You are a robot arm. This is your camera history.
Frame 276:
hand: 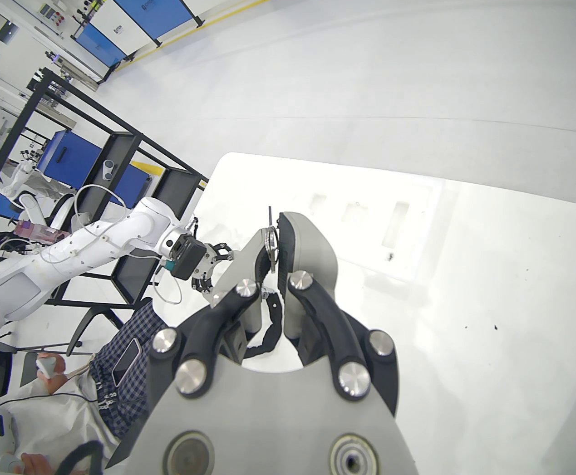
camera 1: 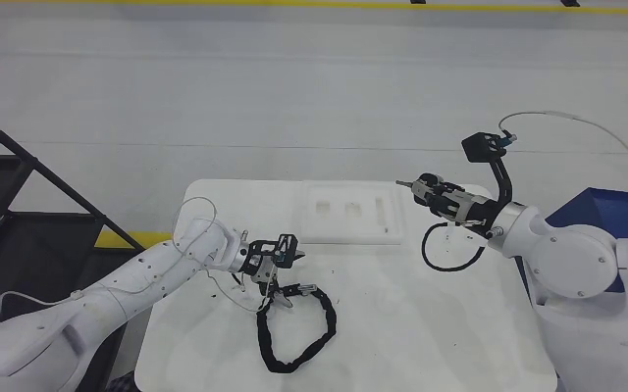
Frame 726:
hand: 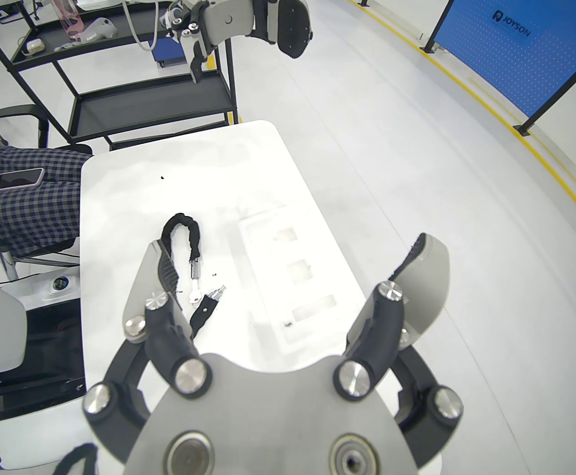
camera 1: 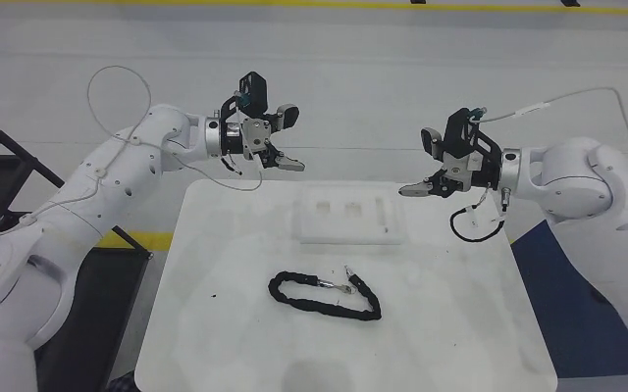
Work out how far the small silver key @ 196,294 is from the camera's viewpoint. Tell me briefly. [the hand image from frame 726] Roughly 18.7 in from the viewpoint.
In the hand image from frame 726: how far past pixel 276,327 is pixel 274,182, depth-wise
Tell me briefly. Around 7.0 in, I think.
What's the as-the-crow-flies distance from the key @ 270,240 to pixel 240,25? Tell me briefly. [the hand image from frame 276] I get 134.3 in.
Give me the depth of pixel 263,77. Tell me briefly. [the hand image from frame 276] 70.7 in.
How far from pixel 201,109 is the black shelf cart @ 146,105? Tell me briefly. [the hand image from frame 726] Just about 11.2 in.
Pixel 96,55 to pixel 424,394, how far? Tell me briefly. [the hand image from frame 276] 250.6 in or so.
